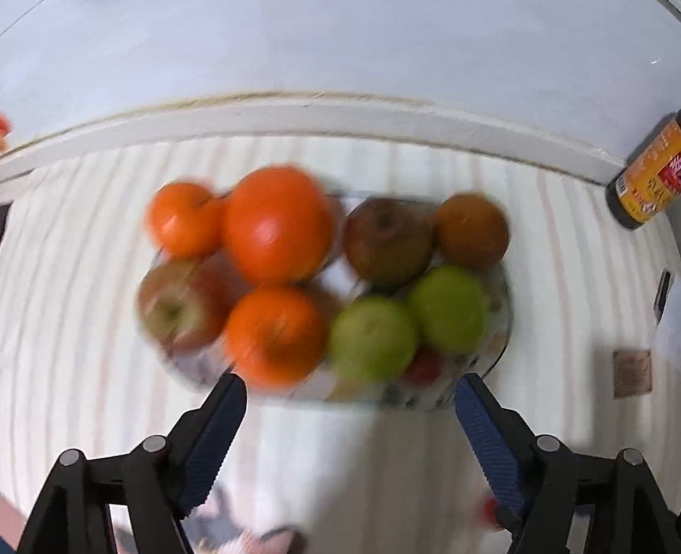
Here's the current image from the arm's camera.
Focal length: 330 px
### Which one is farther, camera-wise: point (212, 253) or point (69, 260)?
point (69, 260)

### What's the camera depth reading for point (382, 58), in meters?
0.231

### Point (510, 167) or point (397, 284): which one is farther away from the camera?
point (510, 167)

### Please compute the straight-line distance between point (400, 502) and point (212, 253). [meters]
0.223

